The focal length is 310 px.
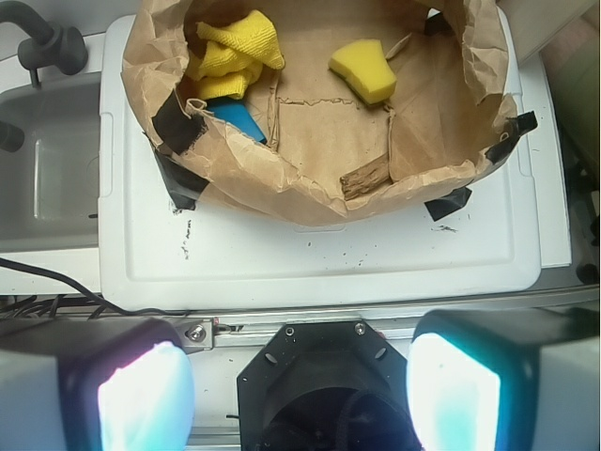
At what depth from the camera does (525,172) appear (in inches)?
11.34

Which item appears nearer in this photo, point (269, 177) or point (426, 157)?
point (269, 177)

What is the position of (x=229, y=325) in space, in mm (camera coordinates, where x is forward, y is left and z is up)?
(285, 52, -88)

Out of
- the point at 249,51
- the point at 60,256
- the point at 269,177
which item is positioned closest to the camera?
the point at 269,177

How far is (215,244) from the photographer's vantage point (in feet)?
0.95

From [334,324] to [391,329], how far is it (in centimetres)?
5.5

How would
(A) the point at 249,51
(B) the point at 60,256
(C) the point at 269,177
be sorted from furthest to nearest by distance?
(B) the point at 60,256 → (A) the point at 249,51 → (C) the point at 269,177

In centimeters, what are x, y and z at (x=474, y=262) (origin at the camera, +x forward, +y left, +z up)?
(28.3, -17.7, -3.0)

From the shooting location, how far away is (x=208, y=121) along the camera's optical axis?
0.16 meters

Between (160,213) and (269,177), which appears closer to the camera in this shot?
(269,177)

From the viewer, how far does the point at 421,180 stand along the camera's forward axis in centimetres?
15.7

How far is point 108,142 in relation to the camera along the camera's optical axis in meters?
0.30

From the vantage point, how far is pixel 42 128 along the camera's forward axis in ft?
1.11

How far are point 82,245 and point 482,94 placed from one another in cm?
37.6

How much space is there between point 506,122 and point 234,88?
0.20 metres

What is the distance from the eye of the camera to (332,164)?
11.30 inches

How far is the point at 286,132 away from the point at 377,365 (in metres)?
0.22

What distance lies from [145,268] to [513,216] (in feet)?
1.17

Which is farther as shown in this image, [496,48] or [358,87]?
[358,87]

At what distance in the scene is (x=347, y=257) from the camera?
28.5cm

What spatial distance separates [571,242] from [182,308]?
386 mm

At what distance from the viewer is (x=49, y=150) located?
340 millimetres

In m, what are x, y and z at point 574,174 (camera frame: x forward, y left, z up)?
(0.288, -0.294, 0.057)
